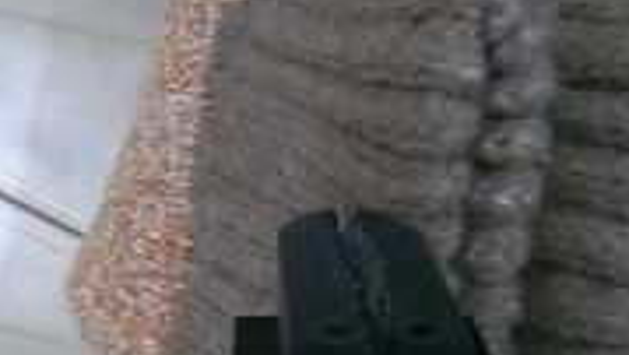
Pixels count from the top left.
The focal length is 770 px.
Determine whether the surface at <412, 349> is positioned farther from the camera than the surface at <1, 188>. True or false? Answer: False.
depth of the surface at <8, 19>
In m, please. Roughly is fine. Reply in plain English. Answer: It's about 0.23 m away.
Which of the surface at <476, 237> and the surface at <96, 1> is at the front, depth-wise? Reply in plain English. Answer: the surface at <476, 237>
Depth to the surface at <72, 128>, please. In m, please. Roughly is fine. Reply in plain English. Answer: The depth is 0.23 m.
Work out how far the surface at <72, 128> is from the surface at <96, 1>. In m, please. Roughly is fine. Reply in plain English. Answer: About 0.05 m, straight-line.
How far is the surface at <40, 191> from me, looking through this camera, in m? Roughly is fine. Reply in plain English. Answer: 0.23 m from the camera.
